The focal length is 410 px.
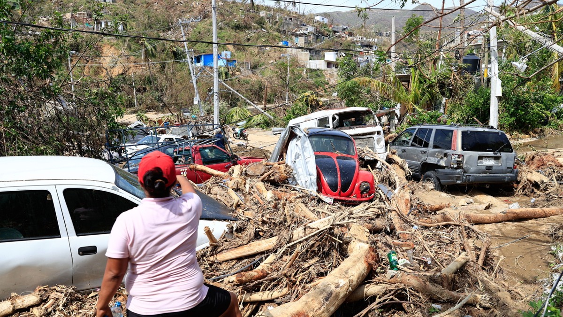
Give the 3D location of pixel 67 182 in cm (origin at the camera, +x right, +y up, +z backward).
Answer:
(-199, -23, -379)

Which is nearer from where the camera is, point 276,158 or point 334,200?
point 334,200

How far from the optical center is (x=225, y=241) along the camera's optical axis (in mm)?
4535

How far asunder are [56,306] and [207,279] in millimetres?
1364

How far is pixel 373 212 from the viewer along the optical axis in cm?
653

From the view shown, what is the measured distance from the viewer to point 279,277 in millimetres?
4262

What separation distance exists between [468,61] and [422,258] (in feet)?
59.4

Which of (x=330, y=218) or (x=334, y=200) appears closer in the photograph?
(x=330, y=218)

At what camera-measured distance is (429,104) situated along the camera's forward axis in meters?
20.6

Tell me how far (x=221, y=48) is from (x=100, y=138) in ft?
188

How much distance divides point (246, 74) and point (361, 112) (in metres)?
40.7

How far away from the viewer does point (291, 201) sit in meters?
6.61

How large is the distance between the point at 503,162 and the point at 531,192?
4.01 ft

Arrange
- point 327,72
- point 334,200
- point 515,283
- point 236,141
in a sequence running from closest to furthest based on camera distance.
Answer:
point 515,283 < point 334,200 < point 236,141 < point 327,72

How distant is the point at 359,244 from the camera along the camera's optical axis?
14.8 ft

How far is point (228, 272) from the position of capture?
4301mm

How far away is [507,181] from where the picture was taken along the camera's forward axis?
9617 millimetres

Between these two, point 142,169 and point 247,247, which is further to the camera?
point 247,247

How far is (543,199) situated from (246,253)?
7.74m

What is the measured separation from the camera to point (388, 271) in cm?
457

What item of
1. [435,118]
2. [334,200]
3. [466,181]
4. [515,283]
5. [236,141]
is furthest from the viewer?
[236,141]

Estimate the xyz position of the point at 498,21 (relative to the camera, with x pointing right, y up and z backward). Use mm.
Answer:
(2160, 1362, -4070)

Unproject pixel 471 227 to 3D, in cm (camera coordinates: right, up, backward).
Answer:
(298, -108, -641)
